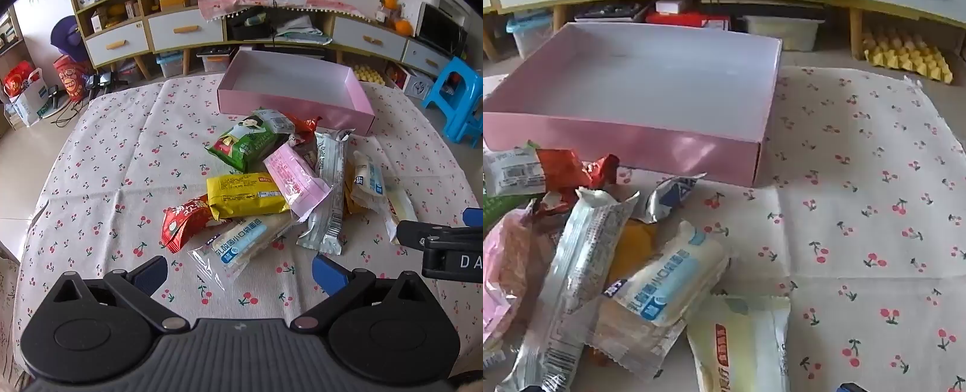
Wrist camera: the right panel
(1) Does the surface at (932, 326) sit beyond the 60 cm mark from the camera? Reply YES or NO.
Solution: NO
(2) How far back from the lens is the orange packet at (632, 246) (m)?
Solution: 0.264
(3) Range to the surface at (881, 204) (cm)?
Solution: 33.8
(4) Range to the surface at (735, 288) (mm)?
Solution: 275
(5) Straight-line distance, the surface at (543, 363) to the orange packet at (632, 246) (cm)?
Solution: 9.1
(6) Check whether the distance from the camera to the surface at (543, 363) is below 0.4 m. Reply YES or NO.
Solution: YES
